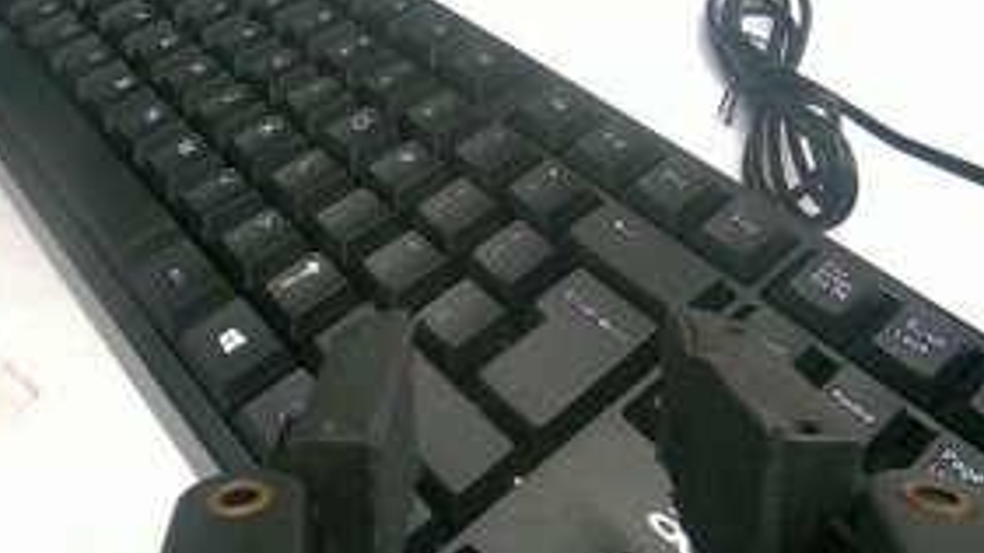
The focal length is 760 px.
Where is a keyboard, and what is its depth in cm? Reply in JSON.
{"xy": [299, 162], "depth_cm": 18.3}
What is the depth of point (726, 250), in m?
0.160
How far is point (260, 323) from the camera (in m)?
0.156
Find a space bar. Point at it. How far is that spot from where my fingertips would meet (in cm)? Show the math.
Where the fingertips would meet: at (531, 372), depth ≈ 11.2 cm
Space bar: at (120, 215), depth ≈ 17.9 cm
Forward = object depth - fingertip depth = 17.9 - 11.2 = 6.7 cm
Right of the fingertips ≈ -9.2 cm
Down from the fingertips ≈ -3.3 cm
Distance = sqrt(forward^2 + right^2 + down^2) = sqrt(6.7^2 + (-9.2)^2 + (-3.3)^2) = 11.8 cm
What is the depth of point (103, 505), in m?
0.154
